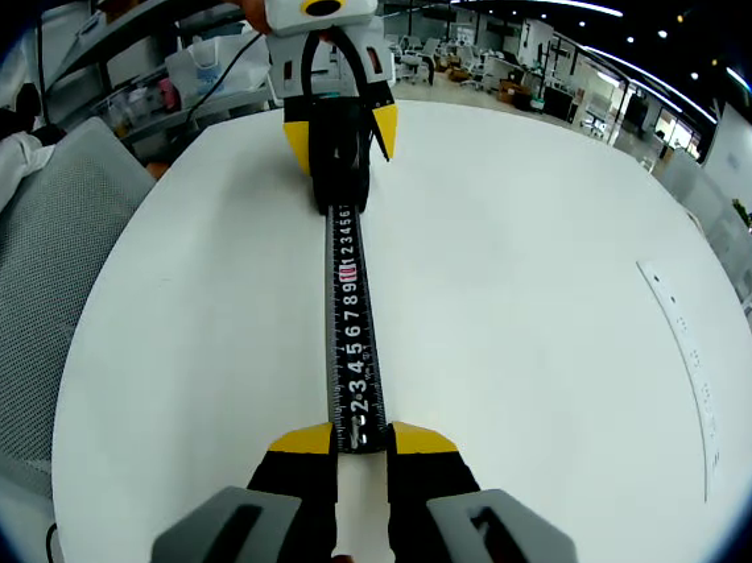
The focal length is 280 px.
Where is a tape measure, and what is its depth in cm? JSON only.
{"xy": [359, 422], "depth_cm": 11.5}
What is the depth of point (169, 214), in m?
0.233
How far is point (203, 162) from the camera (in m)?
0.303
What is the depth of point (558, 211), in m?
0.237
